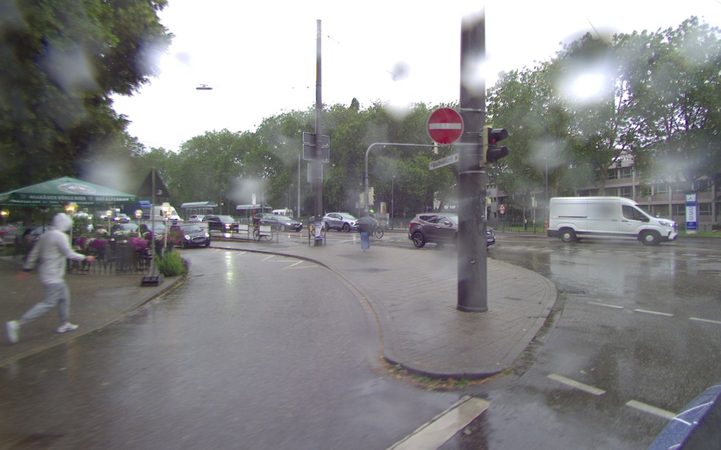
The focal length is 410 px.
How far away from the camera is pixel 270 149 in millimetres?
77420

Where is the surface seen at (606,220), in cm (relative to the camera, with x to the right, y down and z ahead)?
(1278, -24, 2181)

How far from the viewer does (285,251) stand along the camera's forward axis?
1945cm

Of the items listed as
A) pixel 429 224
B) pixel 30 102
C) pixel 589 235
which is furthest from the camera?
pixel 589 235

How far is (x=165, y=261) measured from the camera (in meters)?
12.4

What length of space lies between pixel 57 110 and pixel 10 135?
1044 millimetres

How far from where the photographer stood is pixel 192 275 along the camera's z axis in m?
13.7

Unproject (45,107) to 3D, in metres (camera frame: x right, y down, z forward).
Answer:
(-7.08, -2.55, 9.14)

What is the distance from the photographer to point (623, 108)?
40.8 m

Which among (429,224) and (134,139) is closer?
(429,224)

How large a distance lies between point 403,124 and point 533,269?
6.79 m

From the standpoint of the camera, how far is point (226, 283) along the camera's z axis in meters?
10.9

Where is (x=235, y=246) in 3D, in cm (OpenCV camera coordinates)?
(-720, 118, 2382)

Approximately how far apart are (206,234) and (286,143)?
2191 inches

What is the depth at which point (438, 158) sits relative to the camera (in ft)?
23.5

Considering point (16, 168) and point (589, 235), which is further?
point (16, 168)

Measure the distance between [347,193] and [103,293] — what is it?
198 ft

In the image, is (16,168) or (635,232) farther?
(16,168)

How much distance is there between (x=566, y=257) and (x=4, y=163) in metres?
37.1

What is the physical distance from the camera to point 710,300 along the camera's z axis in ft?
24.2

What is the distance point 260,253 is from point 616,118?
3975cm

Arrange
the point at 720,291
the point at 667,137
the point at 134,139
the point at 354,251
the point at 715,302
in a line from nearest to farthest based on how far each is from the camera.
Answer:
the point at 715,302
the point at 720,291
the point at 354,251
the point at 667,137
the point at 134,139

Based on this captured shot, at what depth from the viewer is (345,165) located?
6944 centimetres
